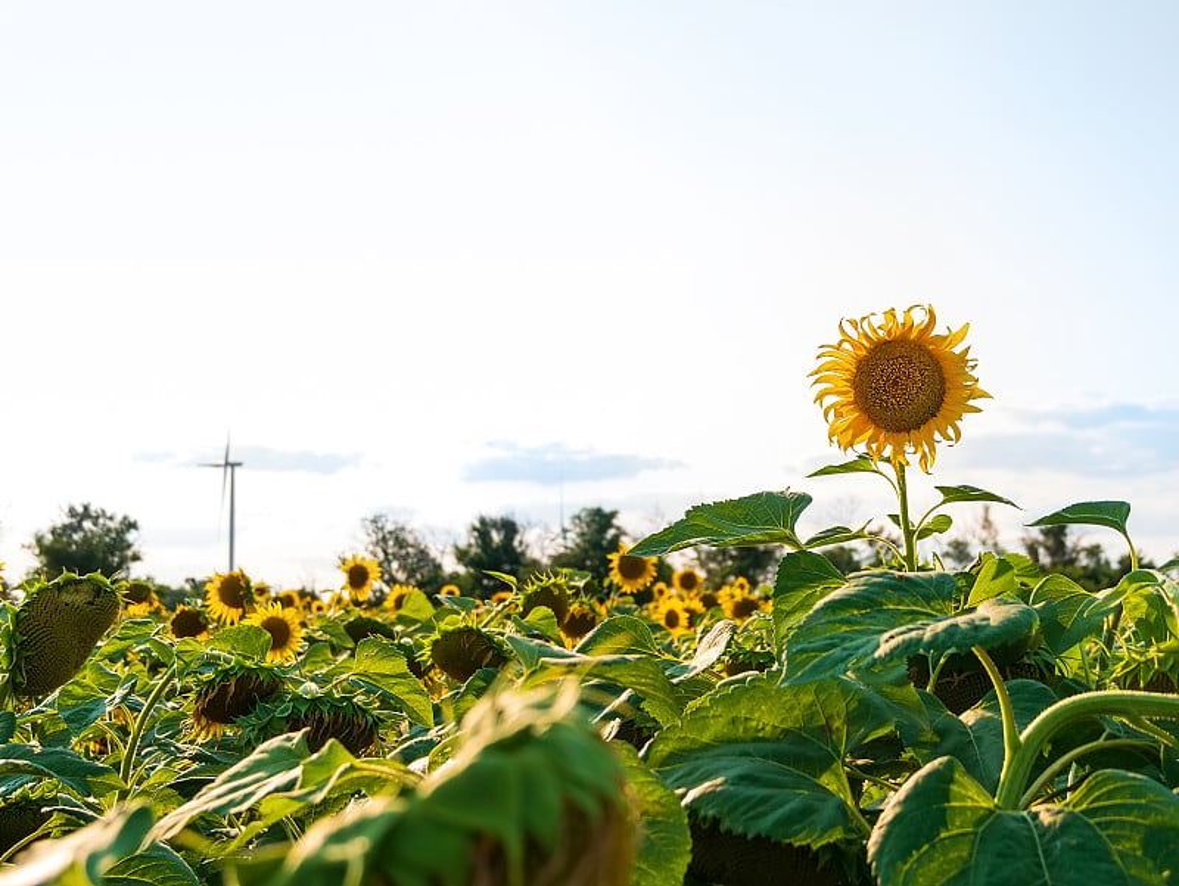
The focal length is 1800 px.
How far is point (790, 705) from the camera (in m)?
1.437
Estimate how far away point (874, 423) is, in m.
2.496
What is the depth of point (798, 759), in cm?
141.9
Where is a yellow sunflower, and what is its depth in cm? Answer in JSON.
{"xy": [896, 385], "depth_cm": 245.6}
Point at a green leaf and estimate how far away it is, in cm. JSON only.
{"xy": [774, 757], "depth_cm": 141.9}
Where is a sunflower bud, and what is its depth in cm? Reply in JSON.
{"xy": [59, 630], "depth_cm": 246.7}
